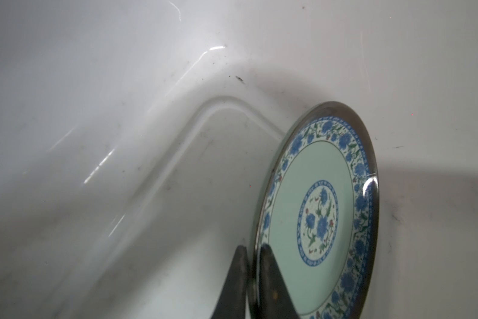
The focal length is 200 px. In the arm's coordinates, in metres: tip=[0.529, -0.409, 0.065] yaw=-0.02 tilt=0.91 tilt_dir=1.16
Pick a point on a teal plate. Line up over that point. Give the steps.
Teal plate: pixel (318, 212)
Where the gripper would land: (222, 246)
Offset right in the picture ≈ 0.071 m
Offset up in the picture ≈ 0.018 m
Picture right, in the arm's axes = (cos(yaw), sin(yaw)) = (cos(-0.02), sin(-0.02)) = (1.000, -0.020)
Picture up, in the arm's axes = (-sin(yaw), cos(yaw)) = (0.020, 1.000)
Move = offset right × picture right + offset up × picture up = 0.071 × (1.000, -0.020) + 0.018 × (0.020, 1.000) = (0.071, 0.017) m
New position = tip + move = (0.529, -0.409) + (0.071, 0.017) = (0.600, -0.392) m
Distance to move = √(0.071² + 0.017²) = 0.073 m
Already lined up (within 0.02 m)? 0.073 ≥ 0.02, so no
